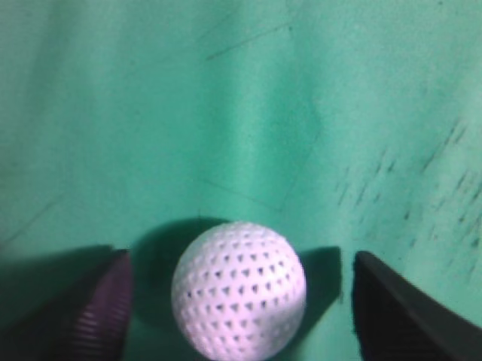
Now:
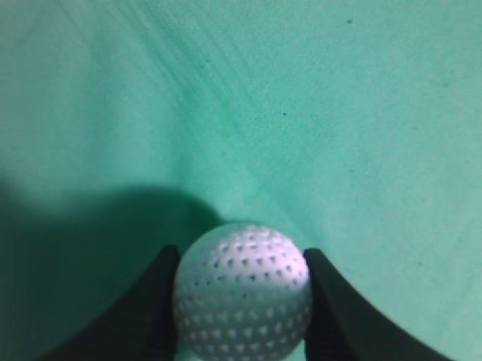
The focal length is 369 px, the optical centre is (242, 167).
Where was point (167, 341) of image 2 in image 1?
on the gripper
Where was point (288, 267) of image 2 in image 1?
moved
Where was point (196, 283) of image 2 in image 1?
moved
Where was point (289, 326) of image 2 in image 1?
moved
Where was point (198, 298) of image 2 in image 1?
moved
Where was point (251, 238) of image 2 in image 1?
moved
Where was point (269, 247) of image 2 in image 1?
moved
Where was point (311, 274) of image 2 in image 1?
on the gripper
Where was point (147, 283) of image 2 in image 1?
on the gripper
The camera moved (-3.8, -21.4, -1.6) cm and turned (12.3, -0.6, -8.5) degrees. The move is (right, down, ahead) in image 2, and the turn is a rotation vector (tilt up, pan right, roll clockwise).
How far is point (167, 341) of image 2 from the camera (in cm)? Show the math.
Match in image 1: it moves with the camera, so can't triangulate
Depth ≈ 9.3 cm
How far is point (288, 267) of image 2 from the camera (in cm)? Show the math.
Match in image 1: it moved, so can't triangulate
Depth ≈ 9.8 cm
